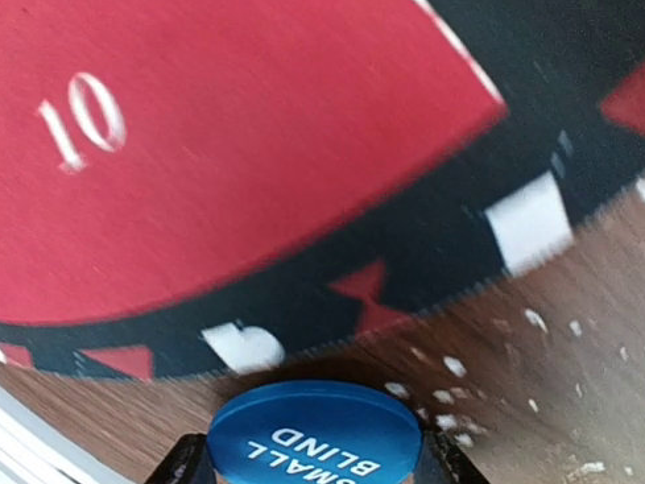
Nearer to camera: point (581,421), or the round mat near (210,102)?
The round mat near (210,102).
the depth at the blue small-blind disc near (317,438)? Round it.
About 0.09m.
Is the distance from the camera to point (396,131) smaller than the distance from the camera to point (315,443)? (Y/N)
Y.
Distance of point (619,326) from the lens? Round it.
About 0.07m.
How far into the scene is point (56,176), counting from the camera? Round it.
About 0.08m.
